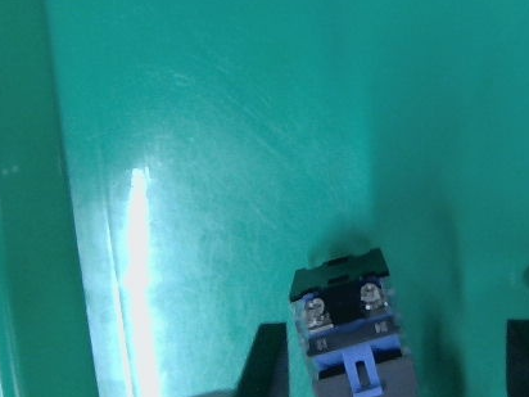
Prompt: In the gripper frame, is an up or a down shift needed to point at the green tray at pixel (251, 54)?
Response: The gripper should go up.

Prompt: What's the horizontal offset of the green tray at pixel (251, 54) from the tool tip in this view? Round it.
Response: My estimate is 5 cm left.

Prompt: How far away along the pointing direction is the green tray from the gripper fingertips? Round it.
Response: The green tray is 5 cm ahead.

